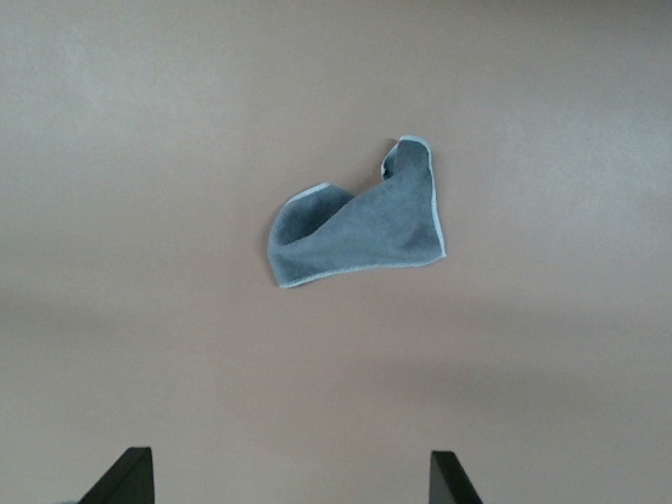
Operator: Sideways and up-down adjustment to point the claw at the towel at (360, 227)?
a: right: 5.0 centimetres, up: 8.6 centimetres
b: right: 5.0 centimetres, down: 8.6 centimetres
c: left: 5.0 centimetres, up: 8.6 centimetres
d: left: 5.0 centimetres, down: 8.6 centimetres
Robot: a
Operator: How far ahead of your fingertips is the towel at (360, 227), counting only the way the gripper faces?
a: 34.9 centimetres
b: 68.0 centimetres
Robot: a
